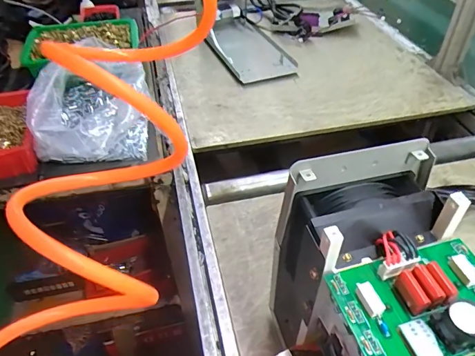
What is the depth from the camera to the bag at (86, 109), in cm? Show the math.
Edge pixels: (26, 121), (148, 121)
Actual span across the view ≈ 22.8 cm
Span in pixels = 148 − 26 = 122 px
Focal length ≈ 390 px
Distance from the camera = focal length × actual span ÷ span in pixels = 390 × 22.8 ÷ 122 = 72.9 cm
